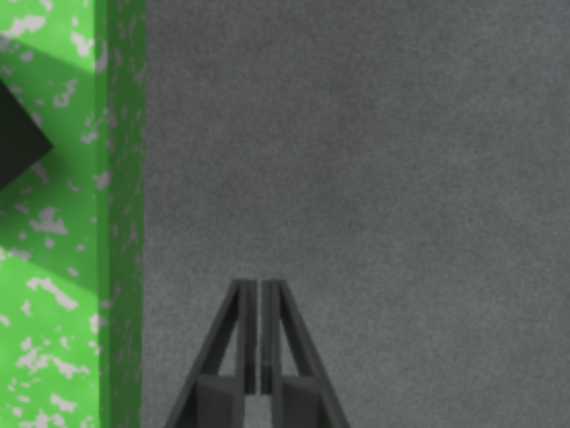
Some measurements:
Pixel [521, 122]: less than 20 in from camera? no
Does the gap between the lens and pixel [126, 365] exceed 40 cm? no
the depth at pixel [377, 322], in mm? It's 1180 mm away.
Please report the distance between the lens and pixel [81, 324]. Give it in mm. That's 164 mm.
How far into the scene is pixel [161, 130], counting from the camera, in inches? It's about 42.2 in away.
